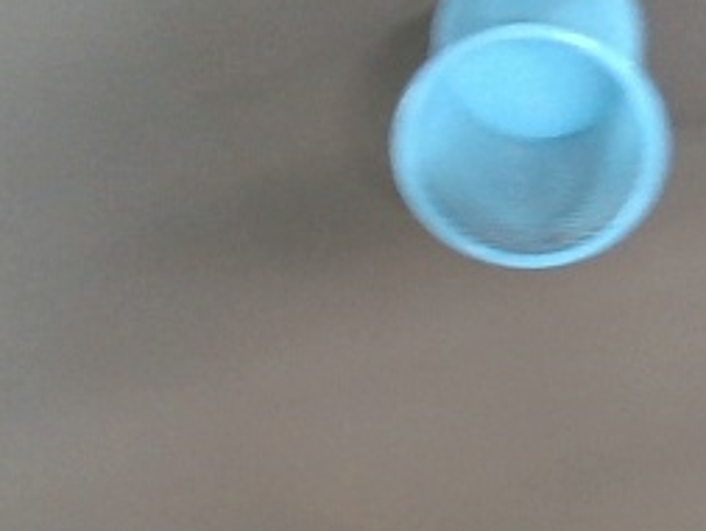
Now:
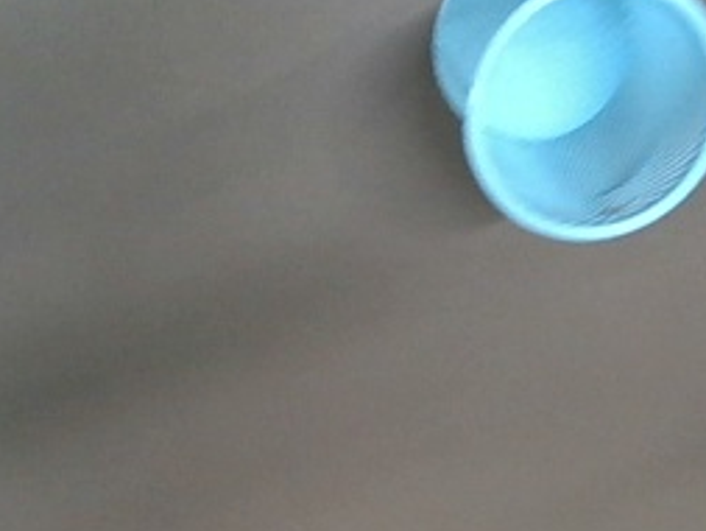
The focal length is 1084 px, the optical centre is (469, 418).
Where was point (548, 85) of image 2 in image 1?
[546, 88]
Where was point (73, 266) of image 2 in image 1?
[118, 215]
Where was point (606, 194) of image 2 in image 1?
[549, 224]
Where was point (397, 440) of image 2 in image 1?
[408, 394]
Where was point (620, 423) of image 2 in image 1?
[625, 406]
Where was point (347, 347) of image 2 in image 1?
[360, 308]
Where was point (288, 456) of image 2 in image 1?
[310, 396]
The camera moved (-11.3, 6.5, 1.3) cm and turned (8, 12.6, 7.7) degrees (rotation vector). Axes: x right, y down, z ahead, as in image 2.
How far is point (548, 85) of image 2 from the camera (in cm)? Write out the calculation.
In image 1: (546, 88)
Lens distortion: small
Without the rotation = (546, 88) rotated by (-8, -12.6, -7.7) degrees = (274, 253)
Parallax in x = 274 - 548 = -274 px
Pixels from centre = 274 - 469 = -195 px
Depth = (focal length * move right - pixels from centre * move ahead) / parallax = (1084 * (-11.3) - (-195) * 1.3) / (-274) = (-12249.2 - (-253.5)) / (-274) = -11995.7 / (-274) = 43.8 cm
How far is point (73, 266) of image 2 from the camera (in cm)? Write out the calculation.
In image 1: (118, 215)
Lens distortion: small
Without the rotation = (118, 215) rotated by (-8, -12.6, -7.7) degrees = (-180, 426)
Parallax in x = -180 - 73 = -253 px
Pixels from centre = -180 - 469 = -649 px
Depth = (focal length * move right - pixels from centre * move ahead) / parallax = (1084 * (-11.3) - (-649) * 1.3) / (-253) = (-12249.2 - (-843.7)) / (-253) = -11405.5 / (-253) = 45.1 cm
